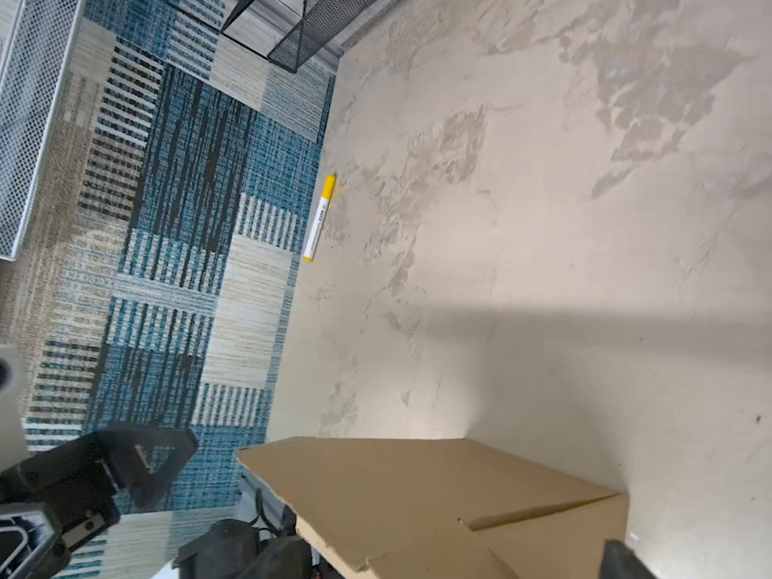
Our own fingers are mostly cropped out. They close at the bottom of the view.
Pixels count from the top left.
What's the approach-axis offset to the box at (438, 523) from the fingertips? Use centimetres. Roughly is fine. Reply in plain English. The gripper's remaining advance to be level with the box at (438, 523) is 6 cm.
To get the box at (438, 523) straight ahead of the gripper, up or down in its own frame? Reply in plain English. In the tool frame, pointing straight at the box at (438, 523) requires the gripper to move down.
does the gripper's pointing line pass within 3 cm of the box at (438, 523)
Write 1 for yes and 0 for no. 0
